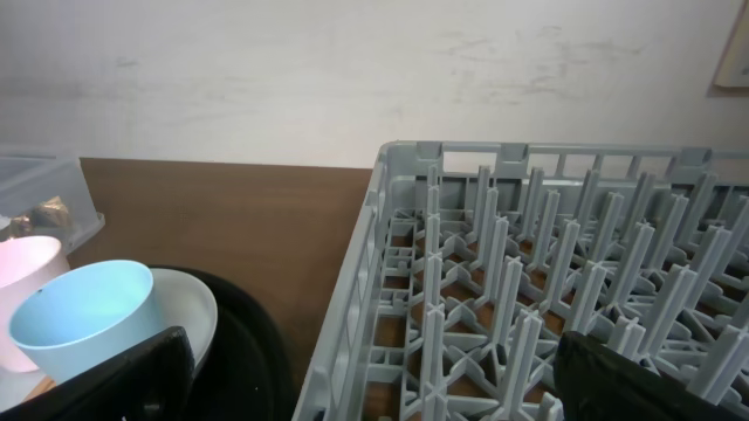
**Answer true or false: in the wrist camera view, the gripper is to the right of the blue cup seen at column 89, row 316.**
true

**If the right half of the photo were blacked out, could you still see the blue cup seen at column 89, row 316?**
yes

